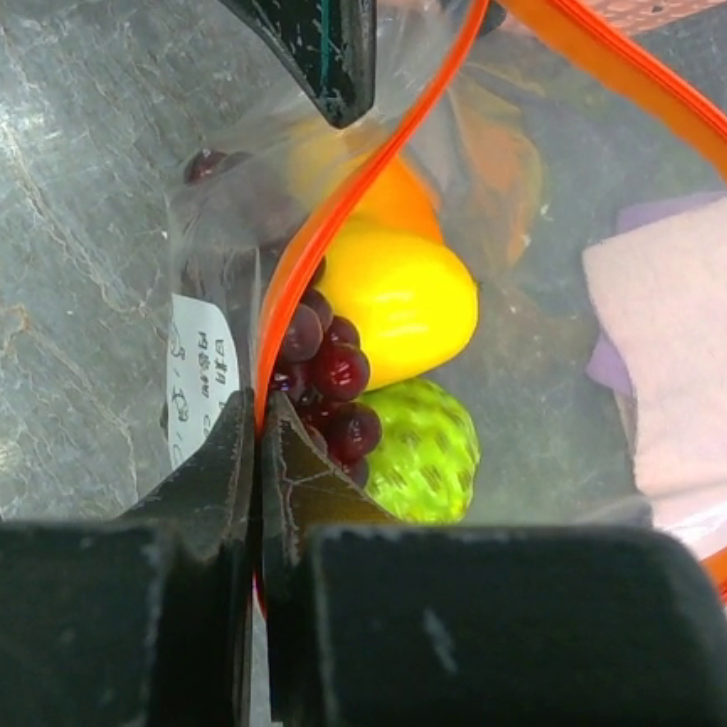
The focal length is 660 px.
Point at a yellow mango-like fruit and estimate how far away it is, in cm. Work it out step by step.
Pixel: (408, 293)
Edges: (363, 220), (437, 365)
Apparent size = sqrt((437 - 363)^2 + (365 - 220)^2) = 163 px
Actual size: about 5.8 cm
Distance = focal length * actual size / apparent size = 660 * 5.8 / 163 = 23.5 cm
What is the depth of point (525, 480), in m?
0.432
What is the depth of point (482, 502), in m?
0.423
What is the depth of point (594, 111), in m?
0.439
